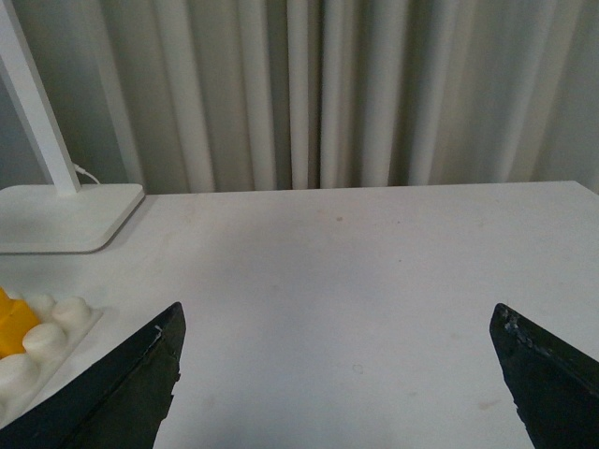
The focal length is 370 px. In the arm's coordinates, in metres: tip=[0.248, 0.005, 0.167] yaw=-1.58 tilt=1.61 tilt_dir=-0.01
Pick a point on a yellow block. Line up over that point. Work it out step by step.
Yellow block: pixel (17, 318)
Going straight down, the gripper lands: below the picture
Error right in the picture ≈ -0.240 m
Error up in the picture ≈ 0.150 m
Picture right, in the arm's axes = (cos(yaw), sin(yaw)) = (cos(-1.58), sin(-1.58)) = (-0.009, -1.000)
Picture up, in the arm's axes = (-sin(yaw), cos(yaw)) = (1.000, -0.009)
Move = error right × picture right + error up × picture up = -0.240 × (-0.009, -1.000) + 0.150 × (1.000, -0.009) = (0.152, 0.239) m
New position = tip + move = (0.248, 0.005) + (0.152, 0.239) = (0.400, 0.244) m
Distance to move = √(0.152² + 0.239²) = 0.283 m
Already lined up (within 0.02 m)? 0.283 ≥ 0.02, so no
